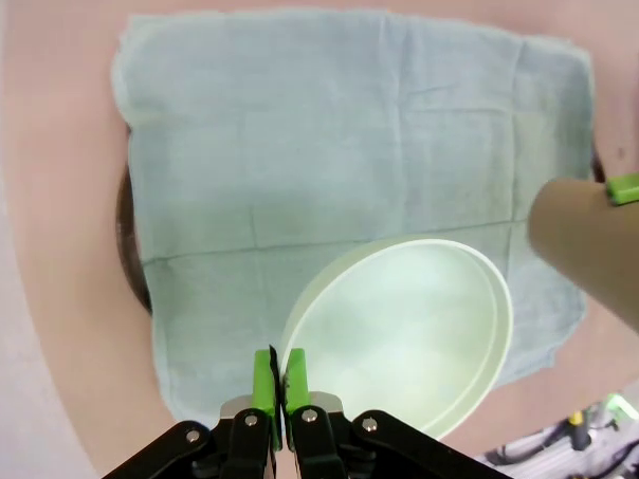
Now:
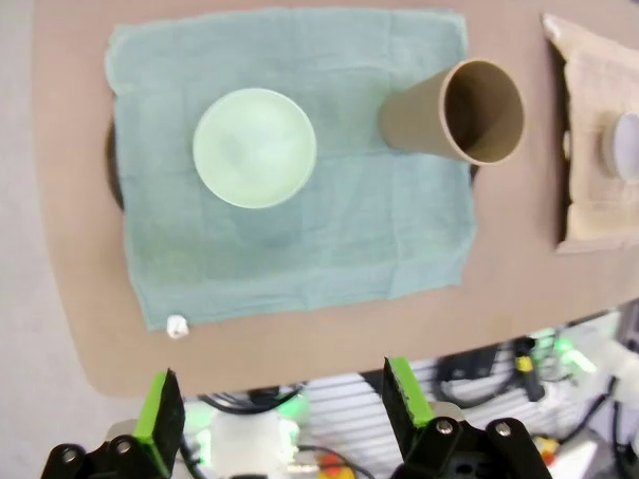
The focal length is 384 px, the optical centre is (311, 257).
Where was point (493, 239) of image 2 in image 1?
[590, 313]
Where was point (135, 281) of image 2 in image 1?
[172, 403]
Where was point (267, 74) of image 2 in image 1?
[364, 108]
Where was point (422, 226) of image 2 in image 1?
[532, 310]
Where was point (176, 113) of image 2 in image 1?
[228, 162]
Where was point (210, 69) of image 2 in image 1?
[280, 94]
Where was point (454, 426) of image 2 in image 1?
on the gripper
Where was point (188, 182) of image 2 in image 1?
[247, 267]
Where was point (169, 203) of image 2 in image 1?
[218, 296]
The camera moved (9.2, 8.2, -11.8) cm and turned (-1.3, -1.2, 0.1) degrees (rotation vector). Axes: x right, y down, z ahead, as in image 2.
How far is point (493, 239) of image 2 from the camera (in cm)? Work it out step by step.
Same point in image 1: (590, 313)
Lens distortion: too large to triangulate
Depth by eye ≈ 48.4 cm
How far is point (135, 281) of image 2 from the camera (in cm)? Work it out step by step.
Same point in image 1: (172, 403)
Lens distortion: too large to triangulate
Depth by eye ≈ 39.9 cm
